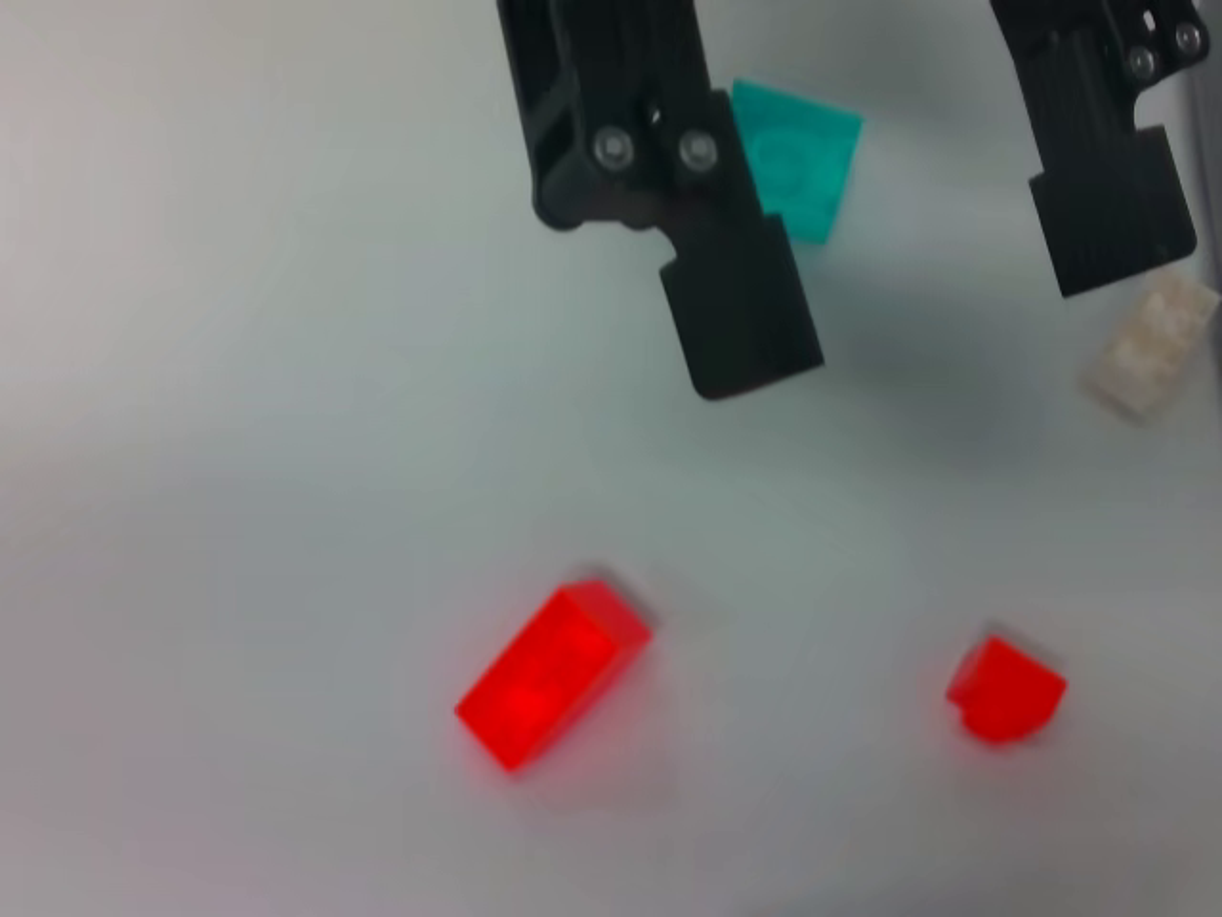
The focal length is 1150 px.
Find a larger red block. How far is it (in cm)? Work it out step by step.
Location: (556, 673)
Opposite edges: (485, 750), (622, 595)
Size in pixels = sqrt((622 - 485)^2 + (750 - 595)^2) = 207 px
True size: about 4.0 cm
Distance = focal length * true size / size in pixels = 1150 * 4.0 / 207 = 22.2 cm
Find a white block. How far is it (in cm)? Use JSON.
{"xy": [1150, 362], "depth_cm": 24.8}
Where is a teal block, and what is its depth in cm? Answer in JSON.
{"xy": [800, 157], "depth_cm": 26.1}
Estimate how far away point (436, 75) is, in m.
0.28
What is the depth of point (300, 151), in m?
0.27
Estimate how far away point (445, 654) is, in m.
0.22
